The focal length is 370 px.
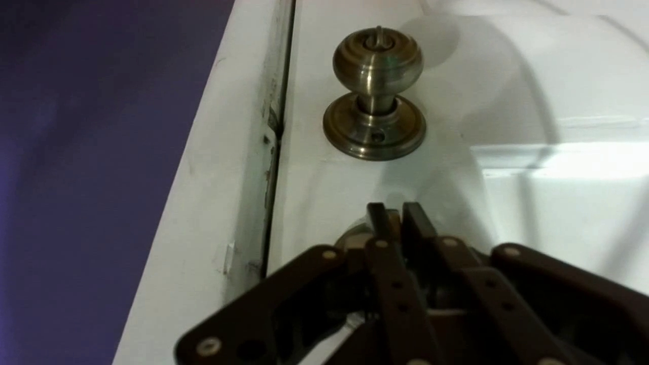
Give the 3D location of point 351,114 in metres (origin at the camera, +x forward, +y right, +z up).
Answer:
(0.242, 0.016, 0.046)

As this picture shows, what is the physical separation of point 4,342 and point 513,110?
31.7 cm

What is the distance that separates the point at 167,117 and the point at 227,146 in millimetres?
71

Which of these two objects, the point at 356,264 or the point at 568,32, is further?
the point at 568,32

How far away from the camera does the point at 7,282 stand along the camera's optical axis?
180mm

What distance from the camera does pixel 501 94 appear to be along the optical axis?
0.278 m

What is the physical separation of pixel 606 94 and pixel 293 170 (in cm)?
24.4

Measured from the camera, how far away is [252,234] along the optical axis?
19.1 cm

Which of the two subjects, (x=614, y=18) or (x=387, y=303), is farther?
(x=614, y=18)

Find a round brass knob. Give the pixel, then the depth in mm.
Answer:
(377, 71), 204 mm

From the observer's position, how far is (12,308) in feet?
0.563

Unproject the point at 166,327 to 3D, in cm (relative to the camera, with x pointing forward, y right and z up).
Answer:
(14.8, -6.4, -5.7)

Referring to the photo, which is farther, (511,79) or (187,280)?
(511,79)

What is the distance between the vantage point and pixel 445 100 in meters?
0.273

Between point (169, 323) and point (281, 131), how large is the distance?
5.74 inches

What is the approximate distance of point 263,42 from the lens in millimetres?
287

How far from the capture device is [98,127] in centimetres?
25.0

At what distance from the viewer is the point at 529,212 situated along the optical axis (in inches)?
9.06
